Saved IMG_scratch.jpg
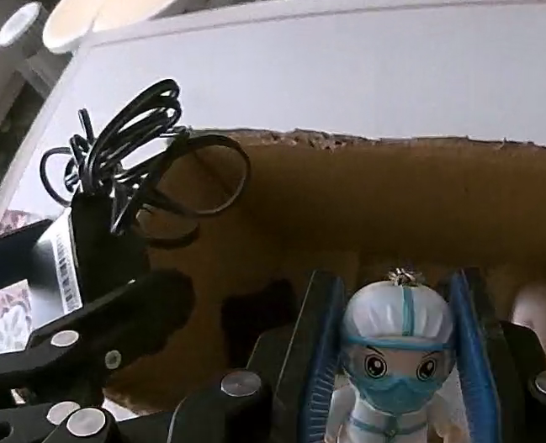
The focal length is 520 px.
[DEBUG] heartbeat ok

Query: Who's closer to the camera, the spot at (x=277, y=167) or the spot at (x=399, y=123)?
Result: spot at (x=277, y=167)
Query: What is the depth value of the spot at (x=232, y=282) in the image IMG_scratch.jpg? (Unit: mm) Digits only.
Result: 349
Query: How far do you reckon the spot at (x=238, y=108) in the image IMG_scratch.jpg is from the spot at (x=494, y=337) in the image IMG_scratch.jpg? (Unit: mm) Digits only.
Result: 451
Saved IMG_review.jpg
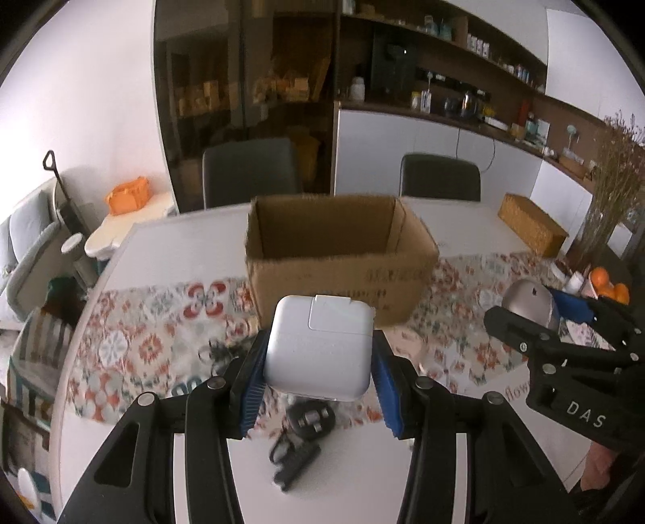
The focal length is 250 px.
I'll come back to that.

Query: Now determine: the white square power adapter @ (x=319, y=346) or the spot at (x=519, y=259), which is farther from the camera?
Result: spot at (x=519, y=259)
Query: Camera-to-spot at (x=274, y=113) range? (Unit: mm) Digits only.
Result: 1020
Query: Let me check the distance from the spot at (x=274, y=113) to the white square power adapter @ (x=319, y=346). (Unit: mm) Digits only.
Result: 1254
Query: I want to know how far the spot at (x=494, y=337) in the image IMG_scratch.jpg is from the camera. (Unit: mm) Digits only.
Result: 85
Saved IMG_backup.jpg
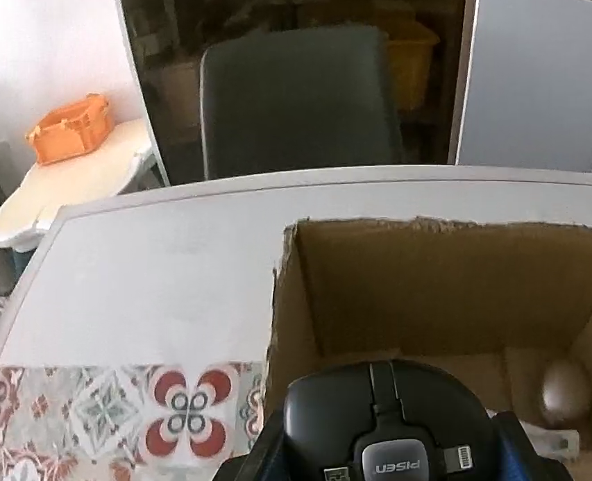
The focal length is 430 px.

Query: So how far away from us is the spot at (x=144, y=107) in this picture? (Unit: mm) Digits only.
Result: 1140
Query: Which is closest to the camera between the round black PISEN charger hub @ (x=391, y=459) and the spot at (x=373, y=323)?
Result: round black PISEN charger hub @ (x=391, y=459)
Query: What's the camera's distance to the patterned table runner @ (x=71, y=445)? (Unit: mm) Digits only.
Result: 335
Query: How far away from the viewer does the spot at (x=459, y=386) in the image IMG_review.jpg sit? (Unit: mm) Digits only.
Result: 300
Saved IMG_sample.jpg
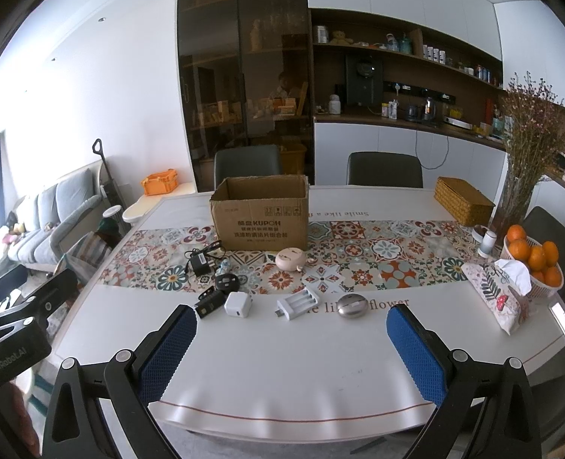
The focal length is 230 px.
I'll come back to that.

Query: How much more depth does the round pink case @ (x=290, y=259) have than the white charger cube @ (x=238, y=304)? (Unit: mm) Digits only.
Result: 88
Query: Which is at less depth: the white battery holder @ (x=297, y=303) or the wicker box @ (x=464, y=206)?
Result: white battery holder
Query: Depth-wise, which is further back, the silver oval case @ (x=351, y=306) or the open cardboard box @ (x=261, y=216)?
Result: open cardboard box
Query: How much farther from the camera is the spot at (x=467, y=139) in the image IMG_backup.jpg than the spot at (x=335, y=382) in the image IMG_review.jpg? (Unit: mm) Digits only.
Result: 920
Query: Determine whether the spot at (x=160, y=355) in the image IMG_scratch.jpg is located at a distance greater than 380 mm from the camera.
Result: No.
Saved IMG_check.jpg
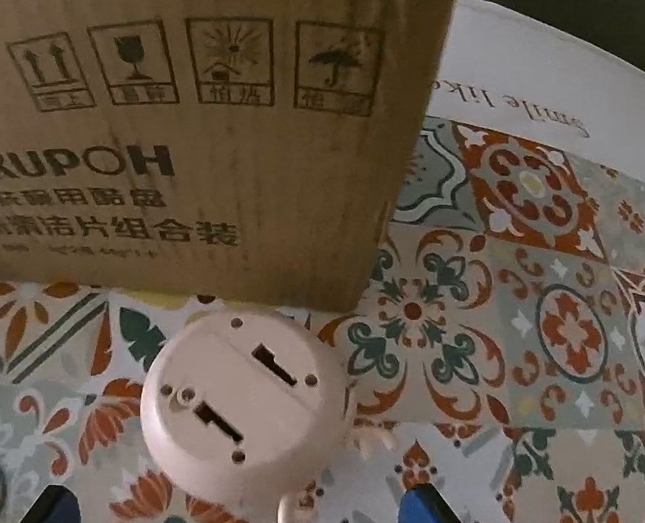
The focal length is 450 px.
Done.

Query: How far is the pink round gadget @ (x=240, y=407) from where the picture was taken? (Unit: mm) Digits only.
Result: 131
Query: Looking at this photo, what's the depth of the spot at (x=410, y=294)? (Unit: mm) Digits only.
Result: 204
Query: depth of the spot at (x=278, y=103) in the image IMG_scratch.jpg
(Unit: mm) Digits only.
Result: 488
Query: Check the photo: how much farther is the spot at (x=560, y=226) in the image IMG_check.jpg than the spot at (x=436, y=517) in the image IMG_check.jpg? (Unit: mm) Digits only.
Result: 161
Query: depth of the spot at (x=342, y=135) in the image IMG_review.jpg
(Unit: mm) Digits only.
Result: 979
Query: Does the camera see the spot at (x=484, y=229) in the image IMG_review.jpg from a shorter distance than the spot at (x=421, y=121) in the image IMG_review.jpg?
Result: Yes.
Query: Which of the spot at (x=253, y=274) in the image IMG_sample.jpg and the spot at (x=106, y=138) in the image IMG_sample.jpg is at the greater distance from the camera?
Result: spot at (x=106, y=138) in the image IMG_sample.jpg
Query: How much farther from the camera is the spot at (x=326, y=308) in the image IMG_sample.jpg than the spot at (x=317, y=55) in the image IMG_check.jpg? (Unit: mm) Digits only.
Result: 344
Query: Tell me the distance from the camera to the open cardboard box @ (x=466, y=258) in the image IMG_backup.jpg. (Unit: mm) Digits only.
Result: 256
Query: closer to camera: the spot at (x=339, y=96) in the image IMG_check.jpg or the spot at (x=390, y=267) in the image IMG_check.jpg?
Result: spot at (x=339, y=96) in the image IMG_check.jpg
